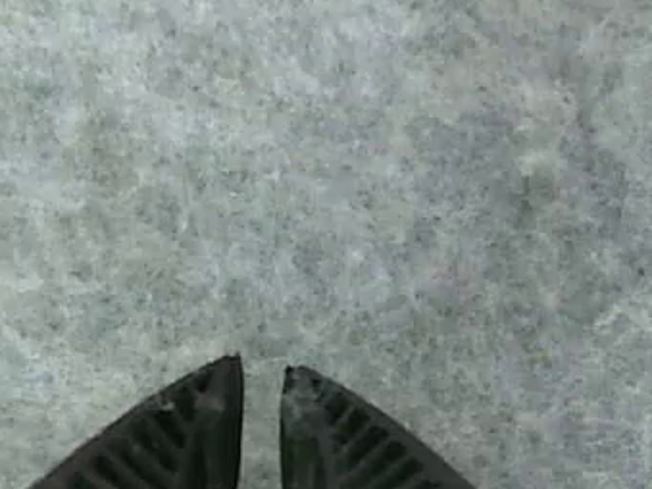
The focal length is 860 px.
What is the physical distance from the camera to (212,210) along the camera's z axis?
5.53 inches

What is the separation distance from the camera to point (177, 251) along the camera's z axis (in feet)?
0.457

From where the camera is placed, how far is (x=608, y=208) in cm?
15.0

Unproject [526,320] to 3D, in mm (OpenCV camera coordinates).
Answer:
(34, 13, 147)

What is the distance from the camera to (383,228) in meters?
0.144

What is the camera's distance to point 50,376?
0.135m

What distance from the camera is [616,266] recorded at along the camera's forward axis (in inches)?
5.90

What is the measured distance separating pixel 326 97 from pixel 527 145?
0.117ft

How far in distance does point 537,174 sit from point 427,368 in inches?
1.51

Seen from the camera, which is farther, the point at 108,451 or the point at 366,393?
the point at 366,393

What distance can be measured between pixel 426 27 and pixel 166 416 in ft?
0.260

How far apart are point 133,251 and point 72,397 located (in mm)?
25

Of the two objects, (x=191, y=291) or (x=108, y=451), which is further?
(x=191, y=291)

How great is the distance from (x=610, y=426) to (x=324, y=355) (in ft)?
0.167

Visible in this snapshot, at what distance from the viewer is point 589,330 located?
14.8cm

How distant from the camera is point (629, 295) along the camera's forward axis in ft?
0.492

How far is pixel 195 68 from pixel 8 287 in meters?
0.046

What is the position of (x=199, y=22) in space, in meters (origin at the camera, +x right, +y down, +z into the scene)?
(-0.021, -0.037, 0.143)

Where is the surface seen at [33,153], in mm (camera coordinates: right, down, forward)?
(-46, -14, 138)

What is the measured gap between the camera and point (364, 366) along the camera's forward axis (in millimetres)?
142

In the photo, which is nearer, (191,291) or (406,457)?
(406,457)
